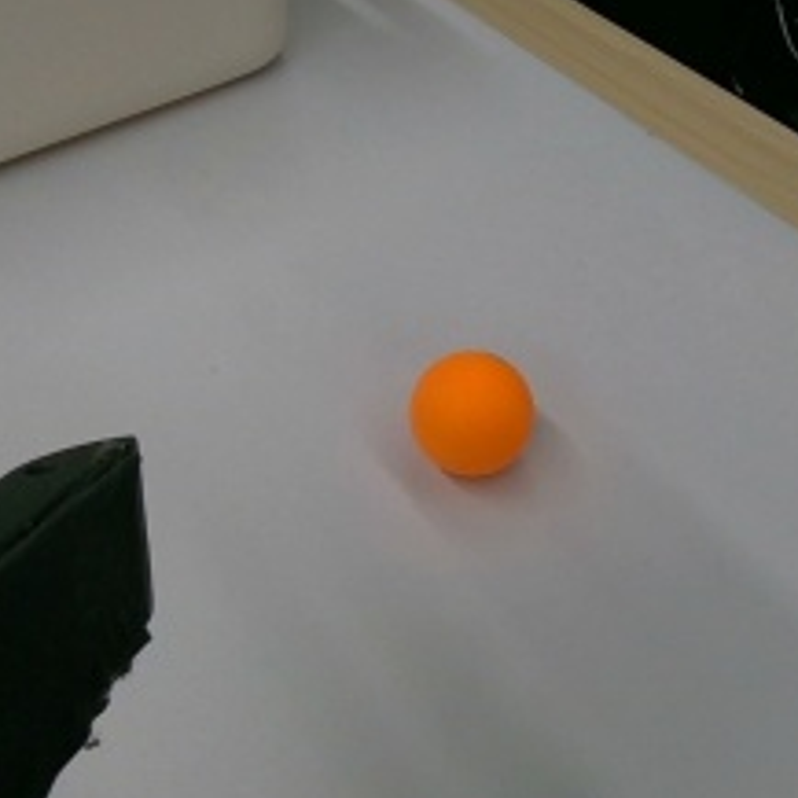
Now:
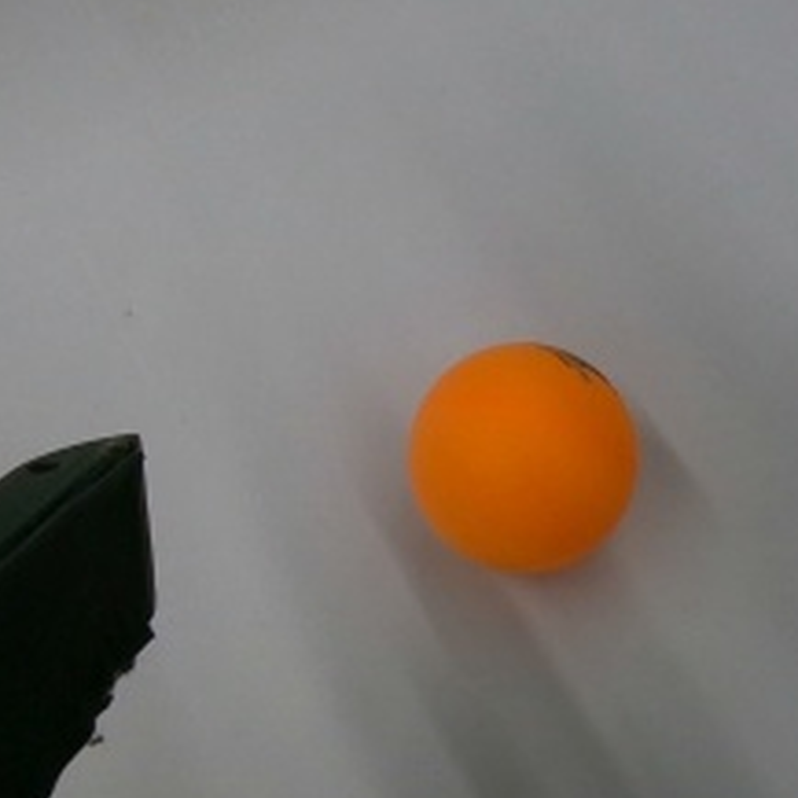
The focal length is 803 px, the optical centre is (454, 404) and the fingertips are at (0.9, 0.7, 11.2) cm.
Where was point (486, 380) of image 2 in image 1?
[454, 369]
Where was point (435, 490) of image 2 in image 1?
[426, 431]
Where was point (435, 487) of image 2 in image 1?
[426, 429]
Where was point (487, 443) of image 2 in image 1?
[459, 396]
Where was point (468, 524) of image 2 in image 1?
[447, 447]
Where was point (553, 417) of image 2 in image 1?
[492, 386]
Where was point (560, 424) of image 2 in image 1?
[496, 389]
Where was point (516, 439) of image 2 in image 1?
[475, 392]
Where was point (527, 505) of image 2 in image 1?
[482, 427]
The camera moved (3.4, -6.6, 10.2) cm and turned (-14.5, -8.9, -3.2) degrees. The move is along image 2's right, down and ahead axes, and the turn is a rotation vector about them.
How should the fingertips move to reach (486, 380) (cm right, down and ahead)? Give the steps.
Match in image 1: (454, 369)
Lens distortion: small
With the camera's turn undone = (454, 369) rotated by (14.5, 8.9, 3.2) degrees = (591, 160)
Shift in y = 160 - 380 = -220 px
Pixels from centre = 160 - 404 = -244 px
Depth = (focal length * move down - pixels from centre * move ahead) / shift = (803 * (-6.6) - (-244) * 10.2) / (-220) = (-5299.8 - (-2488.8)) / (-220) = -2811 / (-220) = 12.8 cm
Right of the camera = (x - centre x) * depth / focal length = (486 - 454) * 12.8 / 803 = 0.5 cm
Down from the camera = (y - centre y) * depth / focal length = (380 - 404) * 12.8 / 803 = -0.4 cm
Offset = (right, down, depth) - fingertips = (0.5, -0.4, 12.8) - (0.9, 0.7, 11.2) = (-0.4, -1.1, 1.6) cm
Would the fingertips close on that exact spot? no
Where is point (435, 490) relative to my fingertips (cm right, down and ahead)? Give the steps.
Match in image 1: (426, 431)
Lens distortion: small
With the camera's turn undone = (426, 431) rotated by (14.5, 8.9, 3.2) degrees = (557, 226)
Shift in y = 226 - 490 = -264 px
Pixels from centre = 226 - 404 = -178 px
Depth = (focal length * move down - pixels from centre * move ahead) / shift = (803 * (-6.6) - (-178) * 10.2) / (-264) = (-5299.8 - (-1815.6)) / (-264) = -3484.2 / (-264) = 13.2 cm
Right of the camera = (x - centre x) * depth / focal length = (435 - 454) * 13.2 / 803 = -0.3 cm
Down from the camera = (y - centre y) * depth / focal length = (490 - 404) * 13.2 / 803 = 1.4 cm
Offset = (right, down, depth) - fingertips = (-0.3, 1.4, 13.2) - (0.9, 0.7, 11.2) = (-1.2, 0.7, 2.0) cm
Would the fingertips close on that exact spot? no
